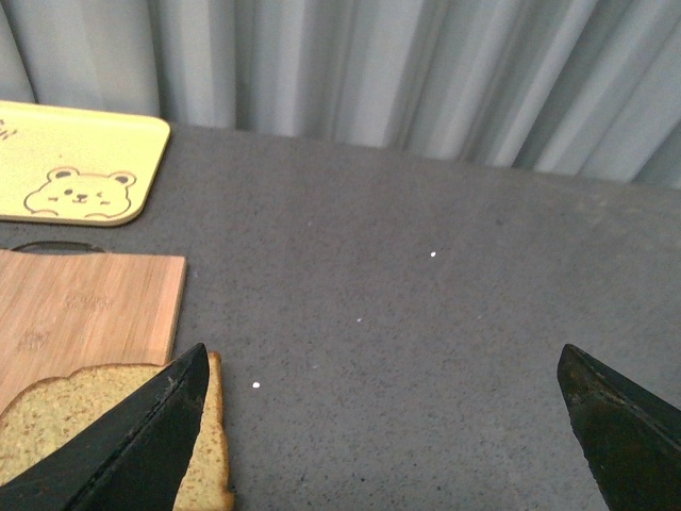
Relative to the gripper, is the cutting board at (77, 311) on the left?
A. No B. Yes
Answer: B
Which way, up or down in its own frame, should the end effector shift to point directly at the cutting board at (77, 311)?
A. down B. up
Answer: A
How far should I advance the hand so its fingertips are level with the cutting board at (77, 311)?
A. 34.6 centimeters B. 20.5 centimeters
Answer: B
